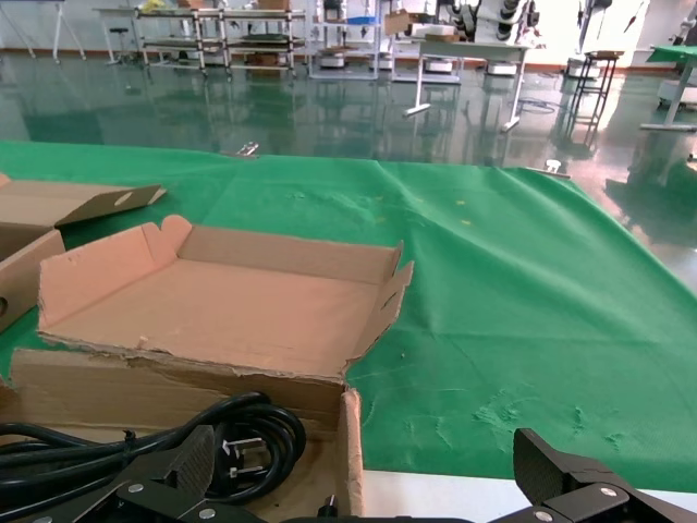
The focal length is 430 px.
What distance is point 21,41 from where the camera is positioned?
4880 mm

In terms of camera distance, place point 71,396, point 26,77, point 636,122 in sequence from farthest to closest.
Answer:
point 26,77 > point 636,122 > point 71,396

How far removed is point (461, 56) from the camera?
2780 mm

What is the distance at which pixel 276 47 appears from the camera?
179.08 inches

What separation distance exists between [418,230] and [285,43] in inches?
185.24

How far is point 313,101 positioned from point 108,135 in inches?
65.75

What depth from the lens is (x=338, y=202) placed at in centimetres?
57.6

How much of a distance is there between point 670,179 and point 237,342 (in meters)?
2.897

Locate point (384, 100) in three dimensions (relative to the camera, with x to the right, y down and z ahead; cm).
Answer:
(30.4, -143.9, 376.6)

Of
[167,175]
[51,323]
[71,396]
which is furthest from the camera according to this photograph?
[167,175]

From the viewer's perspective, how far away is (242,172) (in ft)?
2.161

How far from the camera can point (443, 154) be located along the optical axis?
2.744m

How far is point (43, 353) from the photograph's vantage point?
11.31 inches

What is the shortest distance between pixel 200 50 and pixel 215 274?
202.97 inches

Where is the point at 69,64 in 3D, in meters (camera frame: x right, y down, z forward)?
(-3.279, -2.315, 4.912)

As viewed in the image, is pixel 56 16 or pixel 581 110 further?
pixel 56 16

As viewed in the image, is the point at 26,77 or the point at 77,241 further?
the point at 26,77

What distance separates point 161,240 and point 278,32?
497.1cm

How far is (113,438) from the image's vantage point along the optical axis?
0.272 m

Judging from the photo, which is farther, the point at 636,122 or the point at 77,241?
the point at 636,122

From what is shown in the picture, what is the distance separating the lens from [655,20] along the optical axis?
13.189 feet

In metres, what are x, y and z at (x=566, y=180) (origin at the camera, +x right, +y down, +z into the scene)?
(0.323, -0.124, 0.633)

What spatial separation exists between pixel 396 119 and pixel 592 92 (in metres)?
2.061
